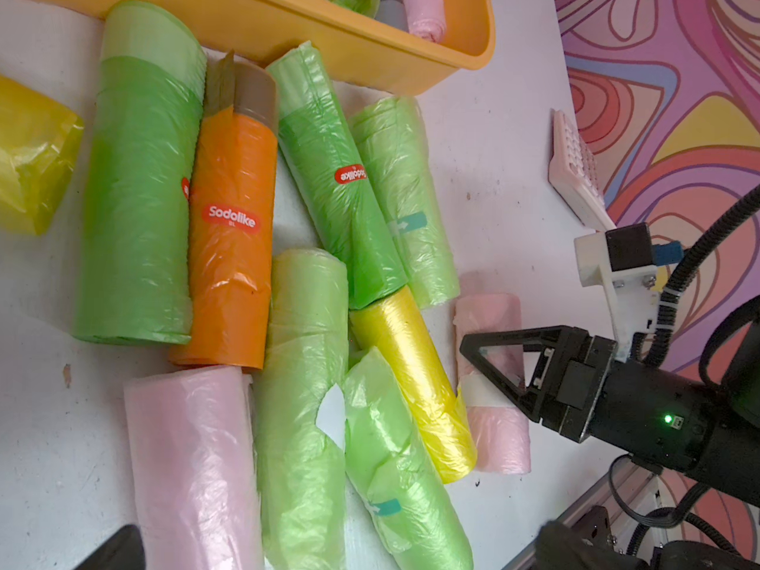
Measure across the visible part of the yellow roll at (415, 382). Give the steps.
True span ≈ 12.8 cm
Endpoints: (377, 301), (460, 478)
Apparent span = √((460 - 377)² + (478 - 301)²) = 195 px
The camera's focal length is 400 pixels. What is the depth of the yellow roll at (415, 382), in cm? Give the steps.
Distance = focal length × true span / apparent span = 400 × 12.8 / 195 = 26.3 cm
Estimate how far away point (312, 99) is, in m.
0.23
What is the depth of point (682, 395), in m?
0.25
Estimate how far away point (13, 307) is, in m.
0.17
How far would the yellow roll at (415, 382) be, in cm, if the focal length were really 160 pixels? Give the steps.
Distance = focal length × true span / apparent span = 160 × 12.8 / 195 = 10.5 cm
